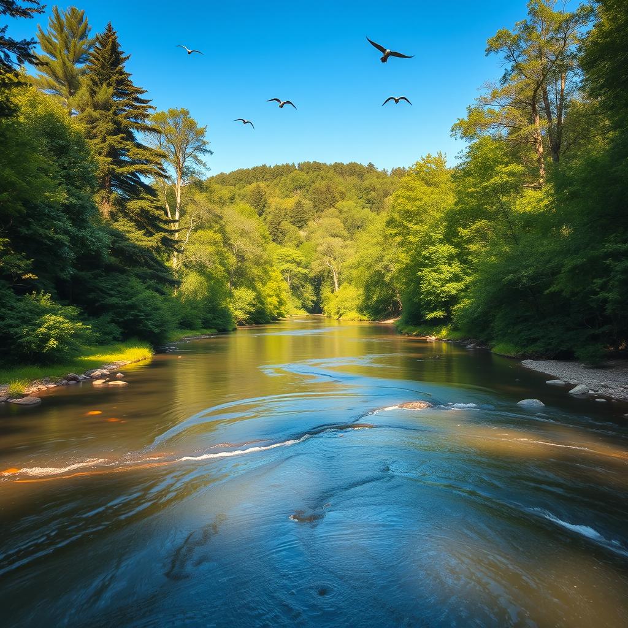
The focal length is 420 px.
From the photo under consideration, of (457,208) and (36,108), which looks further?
(457,208)

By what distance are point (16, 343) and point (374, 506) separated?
44.9 feet

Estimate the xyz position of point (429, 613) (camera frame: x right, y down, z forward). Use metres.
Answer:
(1.06, 2.74, 3.82)

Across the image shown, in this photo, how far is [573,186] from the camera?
1545cm

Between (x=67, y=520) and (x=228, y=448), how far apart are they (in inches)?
129

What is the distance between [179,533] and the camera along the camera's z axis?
17.0 ft

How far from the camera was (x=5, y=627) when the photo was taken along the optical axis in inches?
143

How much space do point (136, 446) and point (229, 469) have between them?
2.44 meters

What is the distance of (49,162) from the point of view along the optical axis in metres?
17.5

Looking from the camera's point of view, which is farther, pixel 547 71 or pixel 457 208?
pixel 457 208

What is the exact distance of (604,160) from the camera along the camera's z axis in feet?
43.1

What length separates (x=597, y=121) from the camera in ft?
67.1

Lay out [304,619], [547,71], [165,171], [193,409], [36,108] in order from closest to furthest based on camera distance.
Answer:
1. [304,619]
2. [193,409]
3. [36,108]
4. [547,71]
5. [165,171]

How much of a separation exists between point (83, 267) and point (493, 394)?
72.1 ft

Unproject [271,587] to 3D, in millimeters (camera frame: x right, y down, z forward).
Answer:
(-419, 2729, 4164)

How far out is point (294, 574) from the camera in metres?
4.37

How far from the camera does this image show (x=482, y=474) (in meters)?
6.86

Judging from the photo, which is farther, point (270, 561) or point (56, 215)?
point (56, 215)

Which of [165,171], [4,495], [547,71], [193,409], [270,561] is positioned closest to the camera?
[270,561]

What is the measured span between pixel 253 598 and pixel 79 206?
19.7 m

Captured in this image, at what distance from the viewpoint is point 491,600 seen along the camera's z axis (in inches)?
157

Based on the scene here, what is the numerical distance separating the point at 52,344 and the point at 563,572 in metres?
15.3

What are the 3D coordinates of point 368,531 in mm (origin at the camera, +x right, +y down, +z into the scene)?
(682, 2701, 5191)
